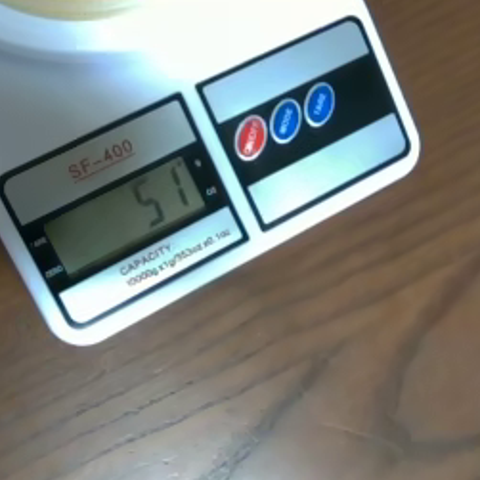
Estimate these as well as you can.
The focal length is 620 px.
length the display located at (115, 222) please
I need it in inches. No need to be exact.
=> Around 2in
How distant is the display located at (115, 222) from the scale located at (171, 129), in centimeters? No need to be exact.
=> Around 4cm
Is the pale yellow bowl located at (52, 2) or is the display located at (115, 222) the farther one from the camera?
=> The display
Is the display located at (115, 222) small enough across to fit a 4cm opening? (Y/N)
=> Y
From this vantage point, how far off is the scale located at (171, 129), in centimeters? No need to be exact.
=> Around 21cm
